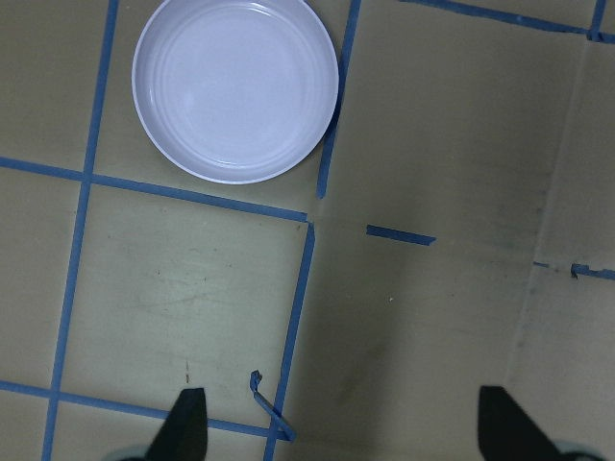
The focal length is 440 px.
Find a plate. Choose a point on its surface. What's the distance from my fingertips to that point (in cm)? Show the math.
Where the fingertips would meet: at (344, 391), depth ≈ 16.0 cm
Plate: at (235, 76), depth ≈ 44.9 cm
Ahead = object depth - fingertip depth = 44.9 - 16.0 = 28.9 cm
Right of the fingertips ≈ -8.8 cm
Down from the fingertips ≈ -21.4 cm
Straight-line distance = √(ahead² + right² + down²) = √(28.9² + (-8.8)² + (-21.4)²) = 37.0 cm
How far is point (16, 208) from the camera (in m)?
0.463
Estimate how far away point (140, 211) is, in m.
0.465
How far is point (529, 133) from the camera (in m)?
0.462
